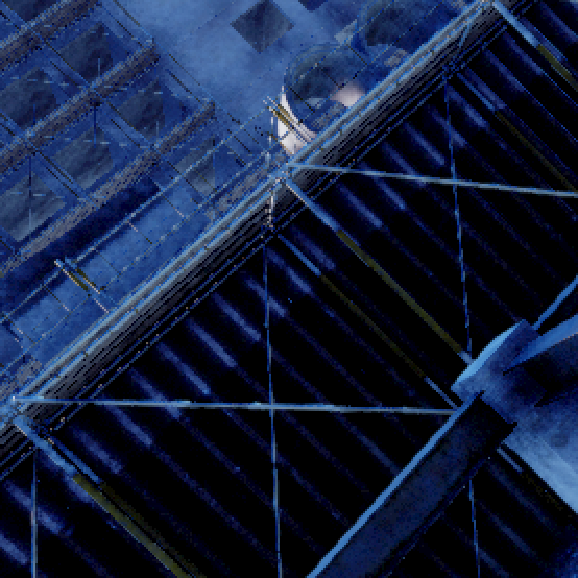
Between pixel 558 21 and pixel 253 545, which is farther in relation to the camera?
pixel 558 21

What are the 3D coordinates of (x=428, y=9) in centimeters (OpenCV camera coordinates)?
(251, -465, 1224)

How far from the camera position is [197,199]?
3616cm

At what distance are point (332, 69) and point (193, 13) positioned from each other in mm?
30019

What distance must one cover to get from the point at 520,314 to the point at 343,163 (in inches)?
137

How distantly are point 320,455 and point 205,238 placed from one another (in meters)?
3.19

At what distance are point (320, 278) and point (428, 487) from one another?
5114 millimetres

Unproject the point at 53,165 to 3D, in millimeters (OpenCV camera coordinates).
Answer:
(-10460, -5211, 34109)

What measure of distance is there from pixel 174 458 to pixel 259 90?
32335 mm

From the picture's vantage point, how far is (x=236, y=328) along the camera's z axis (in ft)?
30.9

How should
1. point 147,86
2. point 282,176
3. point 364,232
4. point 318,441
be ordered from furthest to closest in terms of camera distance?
point 147,86, point 364,232, point 318,441, point 282,176

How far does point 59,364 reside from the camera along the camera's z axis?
740cm

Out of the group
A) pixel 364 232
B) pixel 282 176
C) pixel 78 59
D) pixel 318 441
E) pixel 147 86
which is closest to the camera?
pixel 282 176

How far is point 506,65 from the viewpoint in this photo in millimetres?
11433

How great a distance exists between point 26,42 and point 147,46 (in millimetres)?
5690

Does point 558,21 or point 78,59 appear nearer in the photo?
point 558,21

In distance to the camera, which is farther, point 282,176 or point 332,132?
point 332,132

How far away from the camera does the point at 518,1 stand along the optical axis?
38.9 feet

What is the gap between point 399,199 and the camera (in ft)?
33.7

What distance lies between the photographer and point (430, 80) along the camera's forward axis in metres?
11.0

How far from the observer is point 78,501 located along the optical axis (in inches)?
333

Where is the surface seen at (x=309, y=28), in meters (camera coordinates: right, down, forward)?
(1.58, -13.90, 40.24)

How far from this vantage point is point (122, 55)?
135ft
